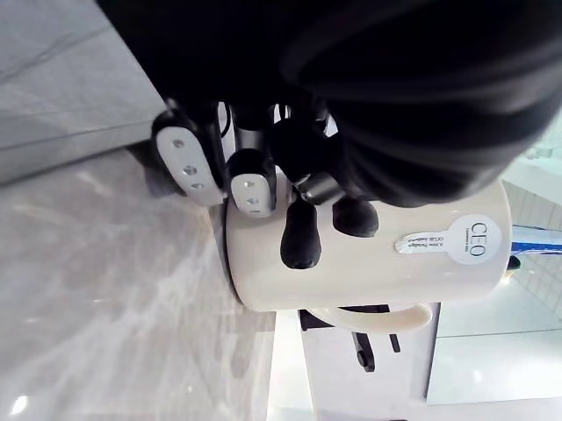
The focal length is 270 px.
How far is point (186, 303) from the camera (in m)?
0.098
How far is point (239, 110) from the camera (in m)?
0.086
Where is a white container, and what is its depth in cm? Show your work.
Pixel: (357, 271)
Opposite edges: (228, 251), (507, 259)
Span in pixels = √((507 − 228)² + (259 − 251)²) = 279 px
Real span ≈ 14.4 cm
Distance = focal length × real span ÷ span in pixels = 270 × 14.4 ÷ 279 = 13.9 cm
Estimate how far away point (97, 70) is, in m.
0.062
